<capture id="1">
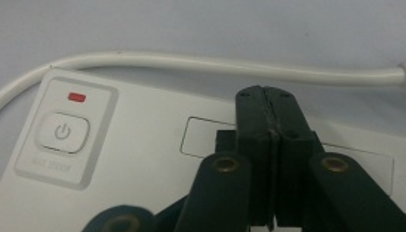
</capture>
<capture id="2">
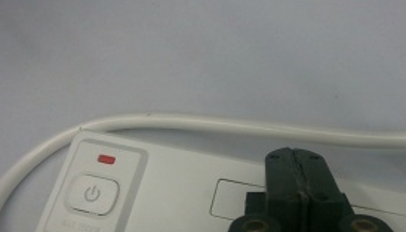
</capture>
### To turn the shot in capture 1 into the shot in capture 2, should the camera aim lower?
No

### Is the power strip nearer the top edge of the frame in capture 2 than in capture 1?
No

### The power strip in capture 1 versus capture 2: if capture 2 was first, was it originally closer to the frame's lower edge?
Yes

